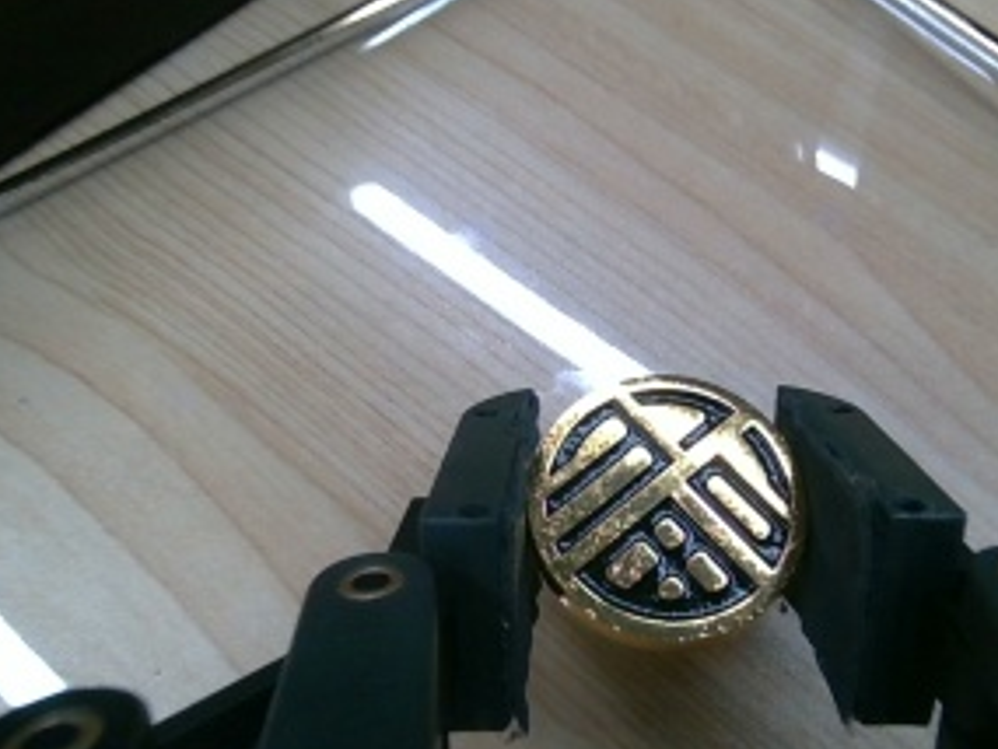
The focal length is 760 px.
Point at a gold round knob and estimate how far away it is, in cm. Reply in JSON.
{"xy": [667, 533], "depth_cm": 8.6}
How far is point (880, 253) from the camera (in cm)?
14.6
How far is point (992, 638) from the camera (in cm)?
6.2
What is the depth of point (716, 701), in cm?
11.2
